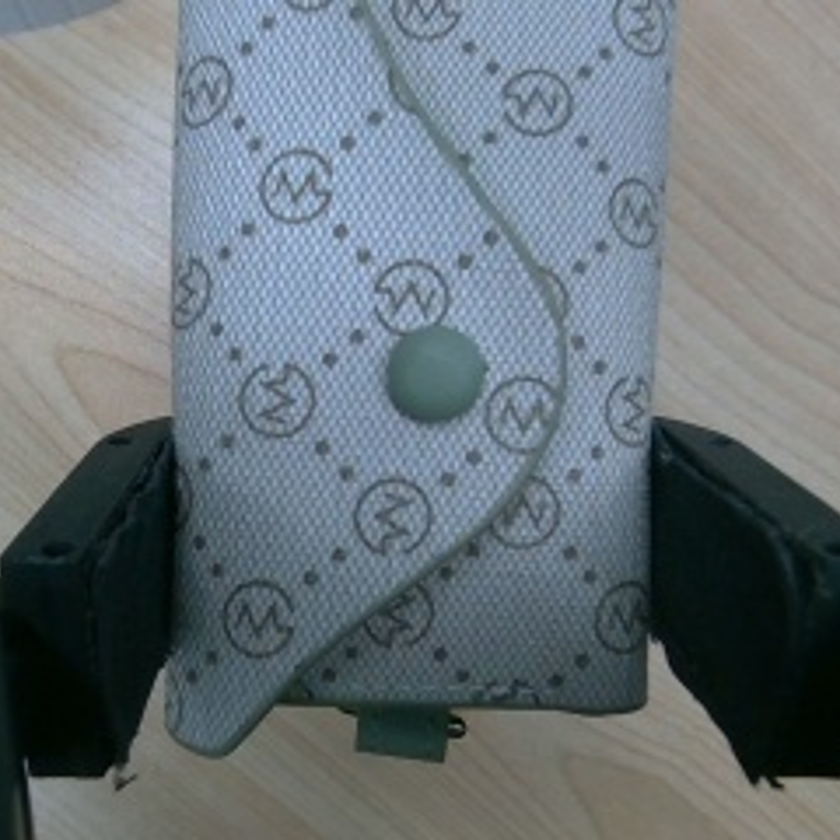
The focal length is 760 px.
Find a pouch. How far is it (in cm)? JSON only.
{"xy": [418, 330], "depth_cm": 8.4}
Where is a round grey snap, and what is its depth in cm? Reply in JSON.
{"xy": [435, 376], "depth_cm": 8.2}
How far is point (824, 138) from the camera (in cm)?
18.9
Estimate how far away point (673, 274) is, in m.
0.184
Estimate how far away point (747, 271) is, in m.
0.186
